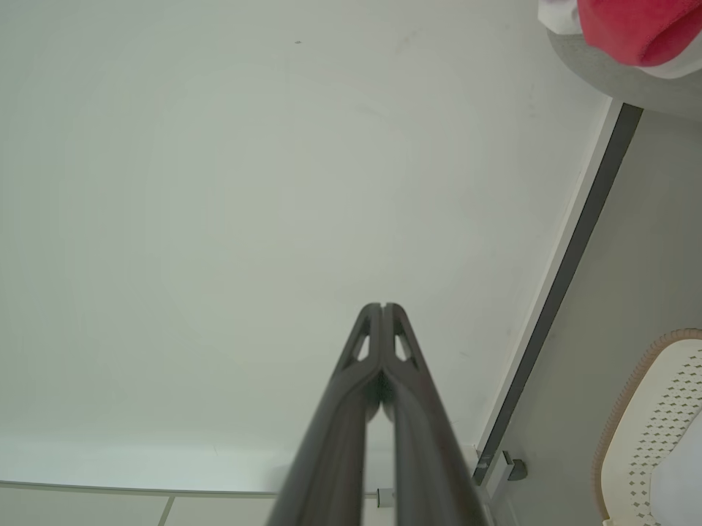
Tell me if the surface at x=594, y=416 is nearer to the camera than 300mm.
Nope.
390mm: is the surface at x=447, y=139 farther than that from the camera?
Yep.
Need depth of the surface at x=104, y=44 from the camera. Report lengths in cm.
In camera coordinates, the surface at x=104, y=44 has a depth of 58.1cm.
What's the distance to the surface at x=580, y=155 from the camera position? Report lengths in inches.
The range from the camera to the surface at x=580, y=155 is 24.7in.
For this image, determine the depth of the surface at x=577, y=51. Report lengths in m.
From where the picture was taken, the surface at x=577, y=51 is about 0.308m away.
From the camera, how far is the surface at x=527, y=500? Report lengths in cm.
From the viewpoint of this photo, the surface at x=527, y=500 is 83.1cm away.
